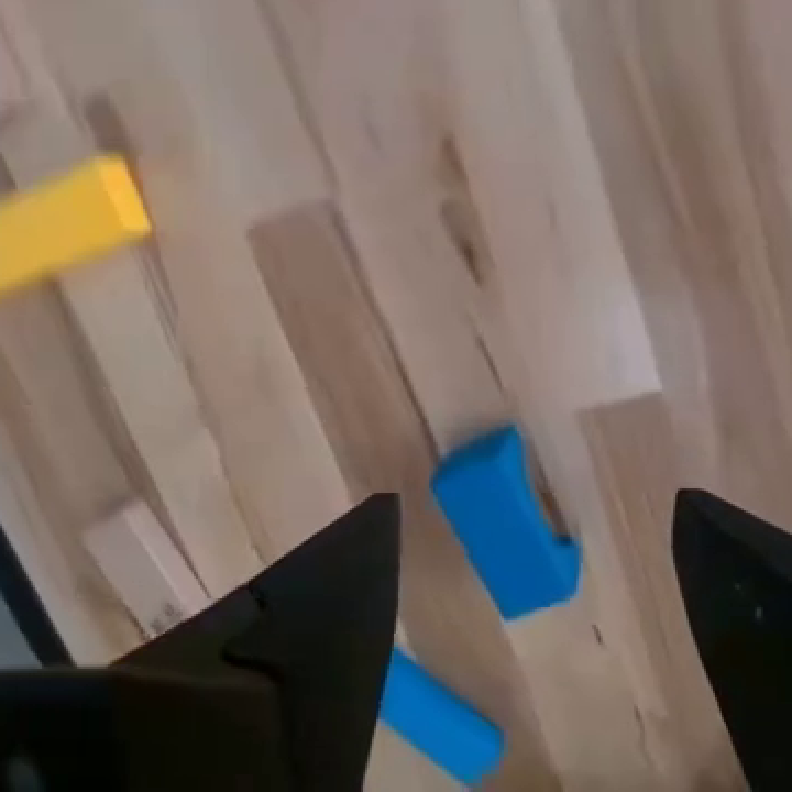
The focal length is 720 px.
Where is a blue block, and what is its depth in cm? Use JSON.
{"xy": [524, 562], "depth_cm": 25.4}
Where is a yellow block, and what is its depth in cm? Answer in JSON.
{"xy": [64, 221], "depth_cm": 26.7}
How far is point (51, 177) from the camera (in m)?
0.278
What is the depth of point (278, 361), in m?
0.282
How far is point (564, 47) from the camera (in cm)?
22.8
